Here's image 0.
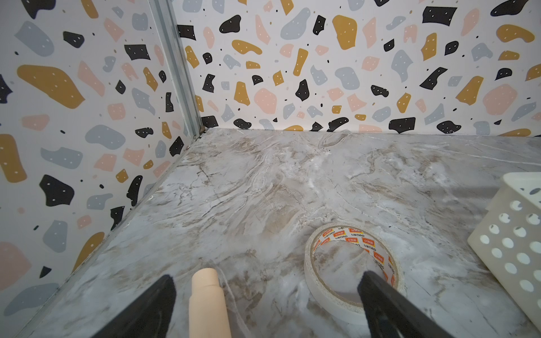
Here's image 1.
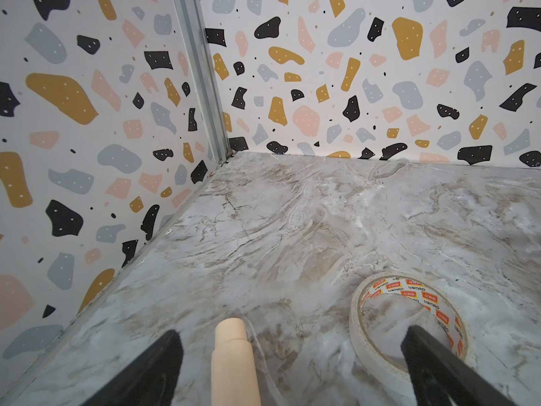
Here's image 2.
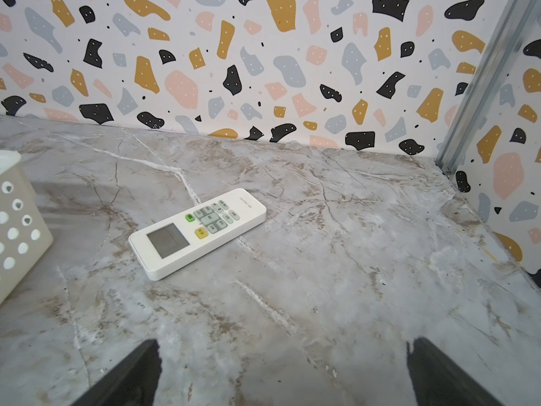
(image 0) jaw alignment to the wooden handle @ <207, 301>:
left 52 mm, down 80 mm
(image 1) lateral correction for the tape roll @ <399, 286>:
right
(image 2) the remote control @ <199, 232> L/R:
left
